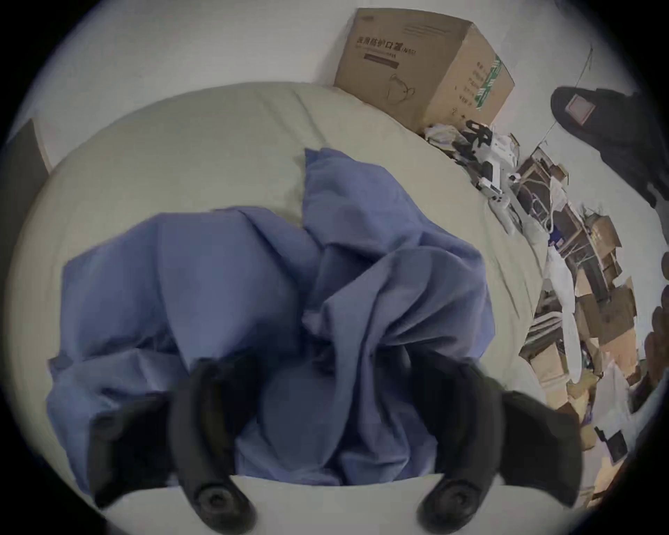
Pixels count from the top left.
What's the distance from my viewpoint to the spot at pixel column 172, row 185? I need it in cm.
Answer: ~18.4 cm
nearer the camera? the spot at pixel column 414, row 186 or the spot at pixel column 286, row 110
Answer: the spot at pixel column 414, row 186
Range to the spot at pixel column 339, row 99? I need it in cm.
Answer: ~53.3 cm
